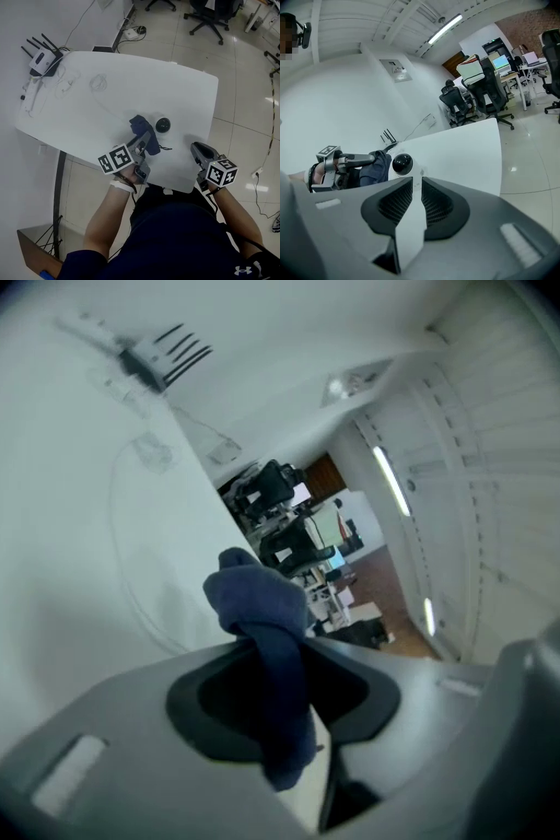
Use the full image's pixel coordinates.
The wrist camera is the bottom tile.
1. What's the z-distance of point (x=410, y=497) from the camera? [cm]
247.3 cm.
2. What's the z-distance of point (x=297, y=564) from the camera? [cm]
162.6 cm.
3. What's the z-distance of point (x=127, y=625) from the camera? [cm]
11.6 cm.
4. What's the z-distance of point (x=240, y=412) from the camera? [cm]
74.4 cm.
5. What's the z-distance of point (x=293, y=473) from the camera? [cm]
156.9 cm.
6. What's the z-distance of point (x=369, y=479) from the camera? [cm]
305.3 cm.
